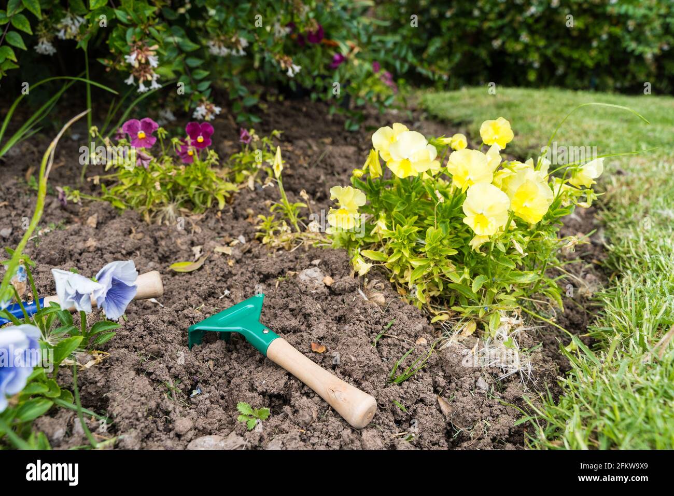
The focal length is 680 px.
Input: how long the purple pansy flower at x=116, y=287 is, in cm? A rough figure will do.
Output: Approximately 5 cm.
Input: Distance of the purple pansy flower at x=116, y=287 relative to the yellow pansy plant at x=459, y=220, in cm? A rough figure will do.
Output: Approximately 37 cm.
